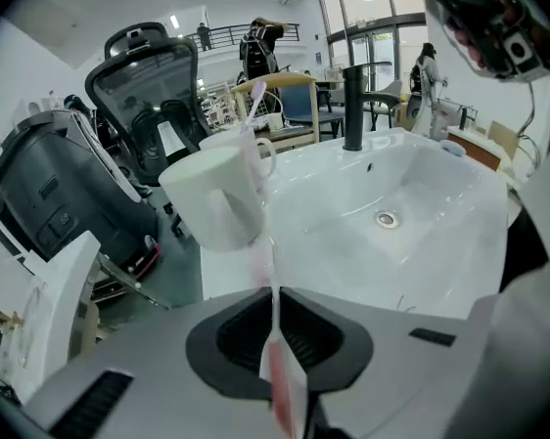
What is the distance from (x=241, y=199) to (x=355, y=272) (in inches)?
9.52

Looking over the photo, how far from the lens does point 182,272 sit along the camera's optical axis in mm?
704

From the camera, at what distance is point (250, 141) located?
189mm

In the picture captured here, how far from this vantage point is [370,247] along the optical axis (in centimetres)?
27.3

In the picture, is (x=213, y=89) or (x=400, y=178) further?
(x=213, y=89)

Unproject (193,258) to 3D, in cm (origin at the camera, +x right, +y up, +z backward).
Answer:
(-45.9, -22.3, -76.1)

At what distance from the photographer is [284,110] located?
1.065 meters

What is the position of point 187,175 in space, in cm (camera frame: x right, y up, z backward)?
(-6.4, 3.2, -9.6)

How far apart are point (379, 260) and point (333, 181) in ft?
0.596

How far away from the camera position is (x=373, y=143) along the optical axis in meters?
0.319

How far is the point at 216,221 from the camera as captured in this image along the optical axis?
0.393ft

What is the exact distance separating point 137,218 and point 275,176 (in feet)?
3.388

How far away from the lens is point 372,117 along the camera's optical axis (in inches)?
51.65

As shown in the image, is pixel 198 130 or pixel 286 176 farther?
pixel 198 130

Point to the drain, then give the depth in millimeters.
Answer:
[386, 219], 308 millimeters

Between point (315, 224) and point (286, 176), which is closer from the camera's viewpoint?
point (286, 176)

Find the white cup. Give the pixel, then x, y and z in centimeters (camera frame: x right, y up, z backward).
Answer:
(214,197), at (-4.6, 1.6, -10.7)

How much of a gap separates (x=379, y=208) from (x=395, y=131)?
312mm

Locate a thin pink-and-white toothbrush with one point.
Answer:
(276, 312)

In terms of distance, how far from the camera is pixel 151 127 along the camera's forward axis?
1.629 feet
